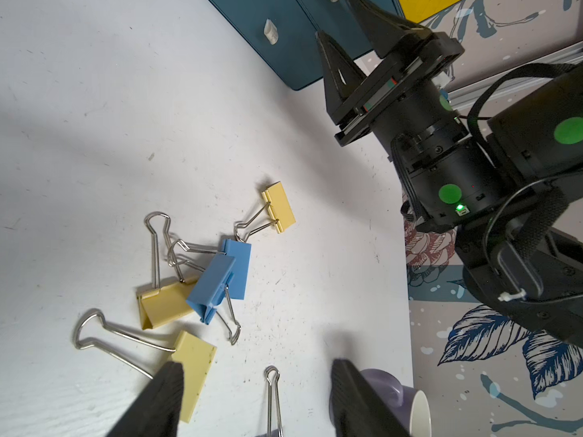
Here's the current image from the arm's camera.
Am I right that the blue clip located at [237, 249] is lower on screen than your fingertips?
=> No.
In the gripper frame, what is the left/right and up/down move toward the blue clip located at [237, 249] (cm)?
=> Left: 2.0 cm / down: 5.5 cm.
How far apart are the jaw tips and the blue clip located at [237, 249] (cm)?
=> Approximately 16.9 cm.
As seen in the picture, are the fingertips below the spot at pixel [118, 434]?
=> No.
